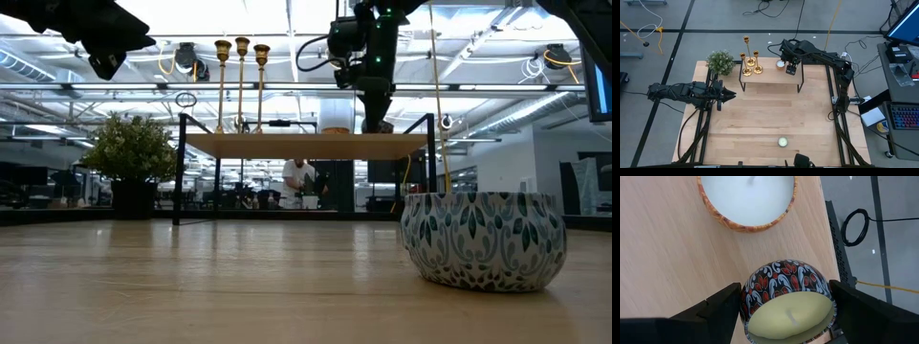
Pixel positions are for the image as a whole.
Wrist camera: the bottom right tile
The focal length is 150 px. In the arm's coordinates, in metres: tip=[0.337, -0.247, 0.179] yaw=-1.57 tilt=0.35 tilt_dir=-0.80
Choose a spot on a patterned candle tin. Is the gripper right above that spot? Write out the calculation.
Patterned candle tin: pixel (786, 304)
Going straight down, the gripper lands at: (784, 286)
Gap right in the picture ≈ -0.006 m
Gap up in the picture ≈ -0.005 m
Picture right, in the arm's axes = (cos(yaw), sin(yaw)) = (cos(-1.57), sin(-1.57)) = (0.001, -1.000)
Picture up, in the arm's axes = (-sin(yaw), cos(yaw)) = (1.000, 0.001)
Move = gap right × picture right + gap up × picture up = -0.006 × (0.001, -1.000) + (-0.005) × (1.000, 0.001) = (-0.005, 0.006) m
New position = tip + move = (0.337, -0.247) + (-0.005, 0.006) = (0.332, -0.241) m
Distance to move = √((-0.005)² + 0.006²) = 0.008 m
Lined up (within 0.02 m)? 0.008 < 0.02, so yes
